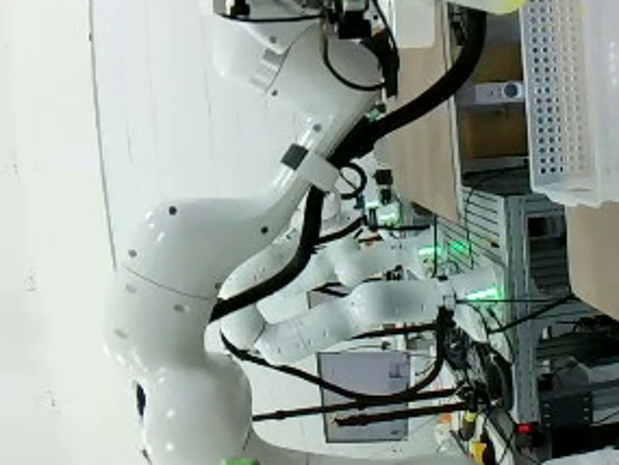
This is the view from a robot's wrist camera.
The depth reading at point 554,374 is 7.2 ft.
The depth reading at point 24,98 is 15.1 ft.
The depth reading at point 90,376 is 15.8 ft.
